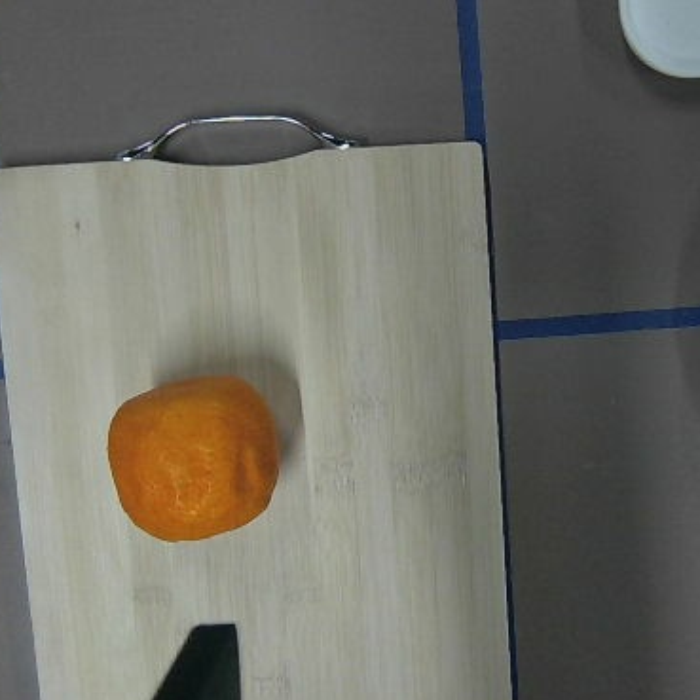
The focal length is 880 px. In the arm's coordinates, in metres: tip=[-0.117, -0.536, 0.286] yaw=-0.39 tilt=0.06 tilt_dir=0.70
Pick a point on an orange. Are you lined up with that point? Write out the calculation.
Orange: at (192, 446)
Where the gripper would land: (446, 410)
Gap right in the picture ≈ -0.112 m
Gap up in the picture ≈ -0.004 m
Picture right, in the arm's axes = (cos(yaw), sin(yaw)) = (cos(-0.39), sin(-0.39)) = (0.925, -0.380)
Picture up, in the arm's axes = (-sin(yaw), cos(yaw)) = (0.380, 0.925)
Move = gap right × picture right + gap up × picture up = -0.112 × (0.925, -0.380) + (-0.004) × (0.380, 0.925) = (-0.105, 0.039) m
New position = tip + move = (-0.117, -0.536) + (-0.105, 0.039) = (-0.222, -0.497) m
Length of the move = √((-0.105)² + 0.039²) = 0.112 m
Lined up (within 0.02 m)? 0.112 ≥ 0.02, so no
